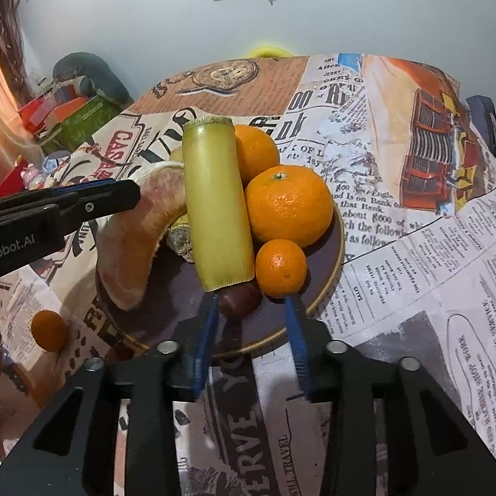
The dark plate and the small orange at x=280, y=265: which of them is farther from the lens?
dark plate
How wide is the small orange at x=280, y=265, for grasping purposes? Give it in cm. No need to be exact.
3
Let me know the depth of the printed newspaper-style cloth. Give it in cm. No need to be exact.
14
